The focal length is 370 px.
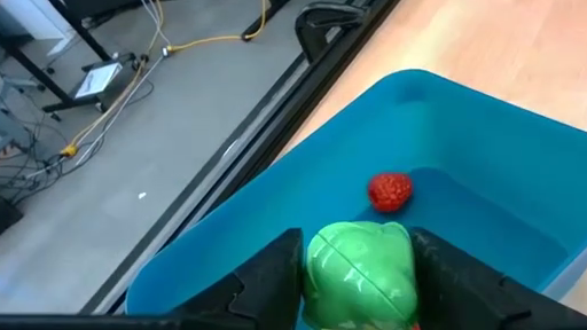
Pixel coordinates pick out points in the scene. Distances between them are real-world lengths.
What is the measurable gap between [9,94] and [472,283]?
388.9 centimetres

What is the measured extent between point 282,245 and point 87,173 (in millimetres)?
2536

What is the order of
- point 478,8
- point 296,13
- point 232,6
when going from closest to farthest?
point 478,8, point 296,13, point 232,6

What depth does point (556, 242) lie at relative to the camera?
16.4cm

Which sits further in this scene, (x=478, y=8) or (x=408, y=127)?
(x=478, y=8)

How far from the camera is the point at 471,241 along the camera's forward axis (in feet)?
0.605

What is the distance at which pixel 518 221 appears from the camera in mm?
179

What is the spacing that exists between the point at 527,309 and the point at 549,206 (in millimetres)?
126

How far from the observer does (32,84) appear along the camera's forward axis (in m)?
3.265

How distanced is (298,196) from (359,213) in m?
0.047

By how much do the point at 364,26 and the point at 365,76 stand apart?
58 millimetres

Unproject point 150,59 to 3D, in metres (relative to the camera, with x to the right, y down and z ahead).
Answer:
(-1.166, -0.870, 3.197)

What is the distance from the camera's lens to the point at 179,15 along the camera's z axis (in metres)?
3.643

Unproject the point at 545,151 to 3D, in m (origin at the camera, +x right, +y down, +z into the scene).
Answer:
(0.104, -0.006, 0.145)

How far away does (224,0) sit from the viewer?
3.393 meters

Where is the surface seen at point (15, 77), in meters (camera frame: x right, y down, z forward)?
(-2.277, -0.716, 3.263)

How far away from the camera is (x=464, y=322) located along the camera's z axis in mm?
67

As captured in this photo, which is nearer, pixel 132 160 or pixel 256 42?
pixel 132 160

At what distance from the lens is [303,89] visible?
0.319m

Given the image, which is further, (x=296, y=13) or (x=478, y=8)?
(x=296, y=13)

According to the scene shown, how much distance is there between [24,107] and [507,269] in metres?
3.782

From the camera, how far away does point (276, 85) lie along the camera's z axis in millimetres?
2079

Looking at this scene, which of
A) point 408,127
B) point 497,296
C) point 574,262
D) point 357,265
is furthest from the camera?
point 408,127
